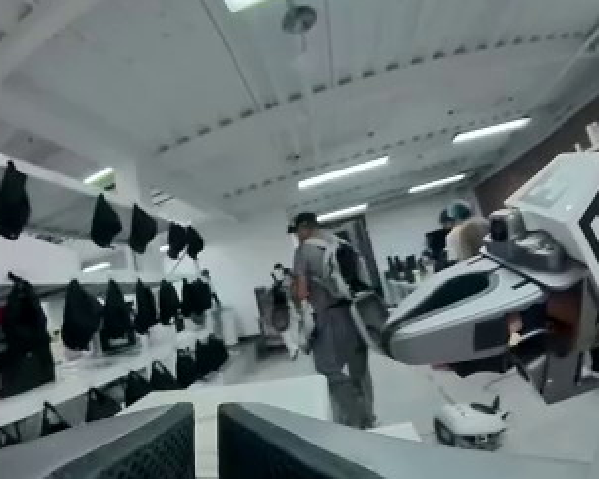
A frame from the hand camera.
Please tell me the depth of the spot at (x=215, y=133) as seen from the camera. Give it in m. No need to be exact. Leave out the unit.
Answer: 2.93
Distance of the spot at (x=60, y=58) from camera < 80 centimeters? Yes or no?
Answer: no
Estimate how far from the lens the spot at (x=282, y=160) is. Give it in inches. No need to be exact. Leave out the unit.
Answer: 163
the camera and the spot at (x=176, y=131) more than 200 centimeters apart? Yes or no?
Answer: yes
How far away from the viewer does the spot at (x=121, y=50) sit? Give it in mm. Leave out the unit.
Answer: 1546
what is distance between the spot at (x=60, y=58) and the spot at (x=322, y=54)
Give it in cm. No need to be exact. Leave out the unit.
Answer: 199
